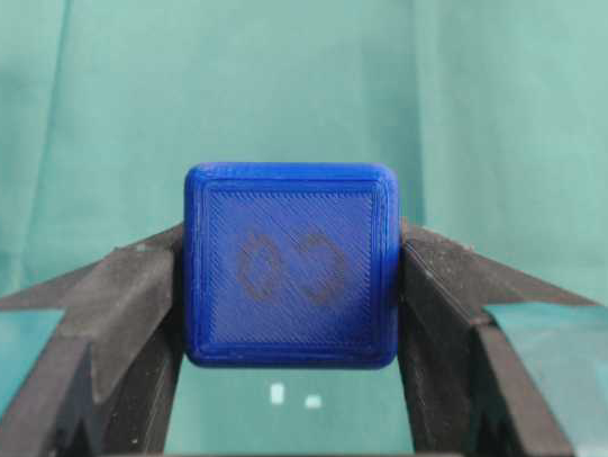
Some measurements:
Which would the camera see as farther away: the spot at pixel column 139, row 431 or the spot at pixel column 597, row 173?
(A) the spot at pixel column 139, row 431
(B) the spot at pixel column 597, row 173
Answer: B
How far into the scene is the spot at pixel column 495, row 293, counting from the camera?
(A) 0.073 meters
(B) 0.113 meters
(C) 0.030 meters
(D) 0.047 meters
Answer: B
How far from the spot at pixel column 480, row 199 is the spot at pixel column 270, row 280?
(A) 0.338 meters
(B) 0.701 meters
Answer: A
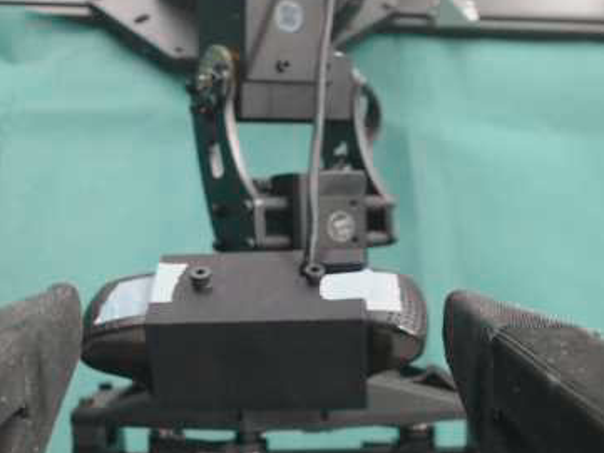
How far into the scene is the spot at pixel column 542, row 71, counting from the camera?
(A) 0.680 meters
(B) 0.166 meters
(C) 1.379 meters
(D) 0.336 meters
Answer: A
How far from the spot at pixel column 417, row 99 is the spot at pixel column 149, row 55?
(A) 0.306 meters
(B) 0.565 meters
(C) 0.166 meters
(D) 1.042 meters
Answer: C
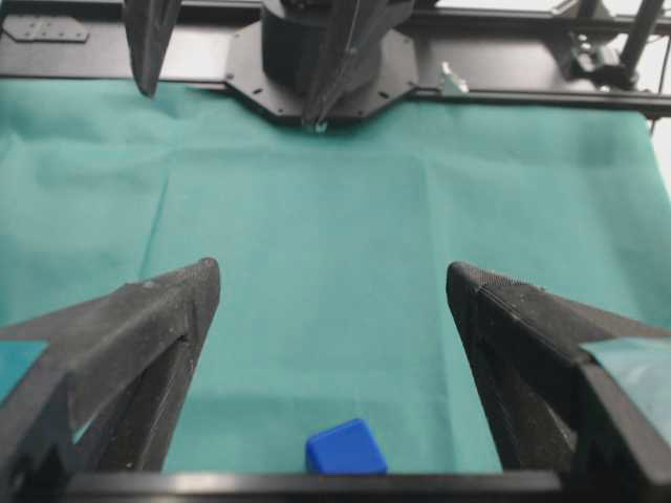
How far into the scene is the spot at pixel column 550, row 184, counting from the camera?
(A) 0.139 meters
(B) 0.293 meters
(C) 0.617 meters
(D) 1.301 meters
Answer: C
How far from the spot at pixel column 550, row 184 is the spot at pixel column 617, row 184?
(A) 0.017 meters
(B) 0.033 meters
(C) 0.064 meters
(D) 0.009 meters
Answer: C
